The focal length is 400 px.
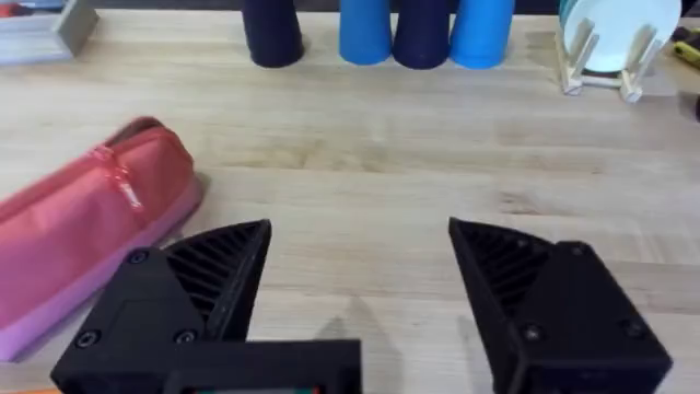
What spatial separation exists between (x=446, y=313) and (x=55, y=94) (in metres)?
0.543

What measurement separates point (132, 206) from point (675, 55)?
0.671m

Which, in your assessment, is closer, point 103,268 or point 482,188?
point 103,268

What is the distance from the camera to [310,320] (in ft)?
1.093

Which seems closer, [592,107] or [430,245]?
[430,245]

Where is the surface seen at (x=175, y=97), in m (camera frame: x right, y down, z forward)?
(-0.225, -0.117, 0.502)

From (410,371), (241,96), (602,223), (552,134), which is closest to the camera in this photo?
(410,371)

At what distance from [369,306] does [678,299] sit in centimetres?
26.0

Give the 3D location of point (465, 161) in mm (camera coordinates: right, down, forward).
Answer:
(119, -32, 430)

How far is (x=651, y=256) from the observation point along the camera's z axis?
1.180 ft

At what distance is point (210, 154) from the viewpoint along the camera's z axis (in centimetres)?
44.3

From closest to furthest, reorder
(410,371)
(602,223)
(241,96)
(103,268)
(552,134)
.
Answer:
(410,371) → (103,268) → (602,223) → (552,134) → (241,96)

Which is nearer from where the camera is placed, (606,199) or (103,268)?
(103,268)

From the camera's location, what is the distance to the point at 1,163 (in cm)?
44.2

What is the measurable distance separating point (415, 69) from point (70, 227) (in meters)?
0.415

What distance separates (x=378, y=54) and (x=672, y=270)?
0.394 meters

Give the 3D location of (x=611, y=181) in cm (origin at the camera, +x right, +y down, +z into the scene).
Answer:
(26.4, -1.0, 41.0)

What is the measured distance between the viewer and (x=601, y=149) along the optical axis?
437 mm

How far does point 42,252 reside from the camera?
0.970 feet

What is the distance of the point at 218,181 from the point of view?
421mm

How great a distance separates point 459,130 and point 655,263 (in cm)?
22.4

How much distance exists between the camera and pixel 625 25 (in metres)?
0.456

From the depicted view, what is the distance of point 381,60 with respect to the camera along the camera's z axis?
0.536m
